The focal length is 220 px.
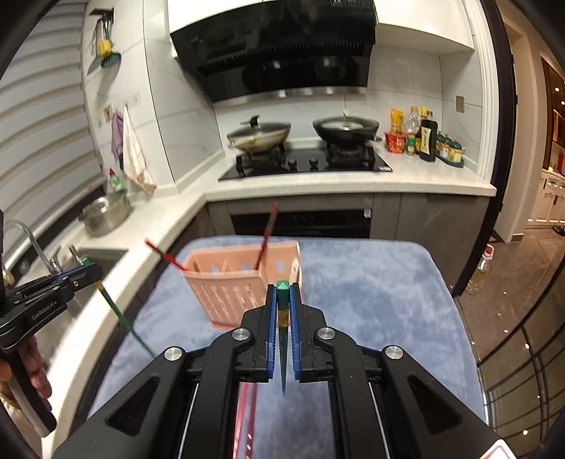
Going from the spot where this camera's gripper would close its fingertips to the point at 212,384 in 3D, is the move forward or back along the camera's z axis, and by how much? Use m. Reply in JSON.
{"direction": "back", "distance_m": 0.082}

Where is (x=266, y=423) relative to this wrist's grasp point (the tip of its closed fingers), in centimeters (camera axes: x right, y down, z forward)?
(-2.6, 23.0, 9.8)

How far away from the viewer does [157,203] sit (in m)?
0.85

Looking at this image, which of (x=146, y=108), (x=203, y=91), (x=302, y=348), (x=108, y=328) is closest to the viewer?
(x=302, y=348)

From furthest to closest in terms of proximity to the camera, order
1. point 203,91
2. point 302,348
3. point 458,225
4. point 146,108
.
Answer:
point 203,91 → point 458,225 → point 146,108 → point 302,348

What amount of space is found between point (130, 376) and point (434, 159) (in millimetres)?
1410

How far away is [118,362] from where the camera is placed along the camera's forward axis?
12.17 inches

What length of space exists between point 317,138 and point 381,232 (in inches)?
27.11

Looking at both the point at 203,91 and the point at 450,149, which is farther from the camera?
the point at 203,91

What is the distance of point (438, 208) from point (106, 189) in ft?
5.41

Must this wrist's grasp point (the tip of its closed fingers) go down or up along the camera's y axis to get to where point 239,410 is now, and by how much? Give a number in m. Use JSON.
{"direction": "down", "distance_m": 0.224}

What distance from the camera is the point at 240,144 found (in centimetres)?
91.7

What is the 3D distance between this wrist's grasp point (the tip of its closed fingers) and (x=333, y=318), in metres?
0.27

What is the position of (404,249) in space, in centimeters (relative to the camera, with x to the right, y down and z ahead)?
(30.5, 3.1, 49.1)

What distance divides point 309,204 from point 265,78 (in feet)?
2.43

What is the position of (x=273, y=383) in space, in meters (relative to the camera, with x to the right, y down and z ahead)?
(-0.015, 0.225, 0.281)

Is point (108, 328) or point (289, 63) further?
point (289, 63)

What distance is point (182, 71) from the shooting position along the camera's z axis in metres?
0.77

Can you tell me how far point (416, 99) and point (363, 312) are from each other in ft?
4.28

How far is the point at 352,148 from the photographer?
93.8 centimetres

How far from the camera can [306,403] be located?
0.25 metres

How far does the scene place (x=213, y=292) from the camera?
32.3 cm

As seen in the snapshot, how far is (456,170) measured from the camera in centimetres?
79.0

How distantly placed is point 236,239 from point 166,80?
31.28 inches

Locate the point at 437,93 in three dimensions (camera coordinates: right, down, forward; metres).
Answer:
(0.946, -0.885, 0.874)

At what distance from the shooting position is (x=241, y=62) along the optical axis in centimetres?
81.0

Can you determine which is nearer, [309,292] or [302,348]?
[302,348]
